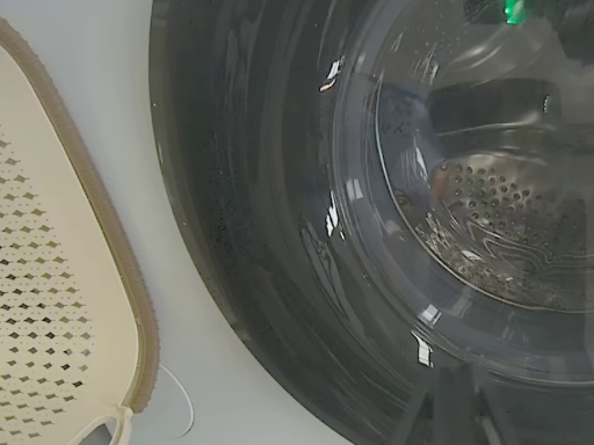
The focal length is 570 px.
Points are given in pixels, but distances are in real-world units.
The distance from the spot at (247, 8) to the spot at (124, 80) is 12 centimetres.
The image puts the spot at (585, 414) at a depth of 33 centimetres.
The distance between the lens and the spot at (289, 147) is 35 centimetres.
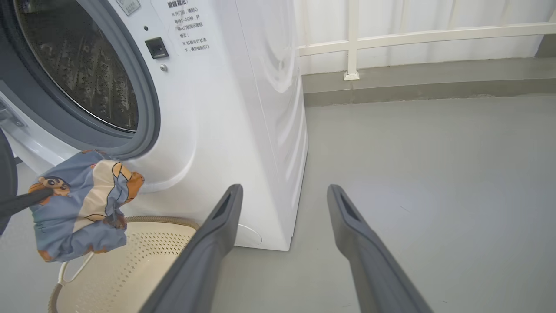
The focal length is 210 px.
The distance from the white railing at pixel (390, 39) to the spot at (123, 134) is 101 centimetres.
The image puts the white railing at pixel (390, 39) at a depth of 87 centimetres.
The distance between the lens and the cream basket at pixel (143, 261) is 54 centimetres.
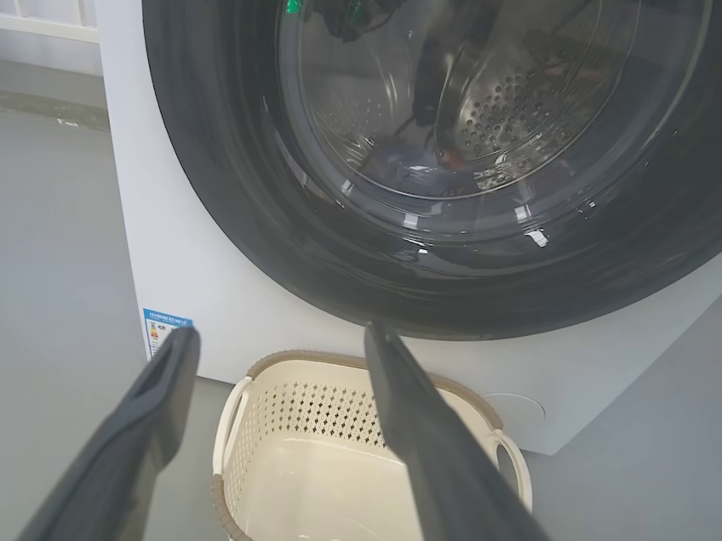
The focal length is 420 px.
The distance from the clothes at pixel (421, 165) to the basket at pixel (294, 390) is 30 centimetres.
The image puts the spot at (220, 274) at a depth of 44 centimetres.
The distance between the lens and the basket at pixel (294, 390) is 51 centimetres.
